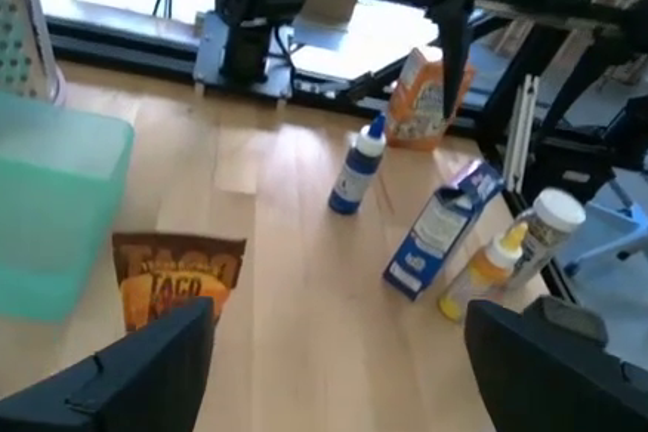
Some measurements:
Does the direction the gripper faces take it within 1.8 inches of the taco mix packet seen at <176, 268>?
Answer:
no
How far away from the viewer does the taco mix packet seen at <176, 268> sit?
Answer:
around 11.9 inches
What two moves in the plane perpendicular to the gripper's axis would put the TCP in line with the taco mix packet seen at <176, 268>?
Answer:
3.4 inches left, then 2.7 inches down
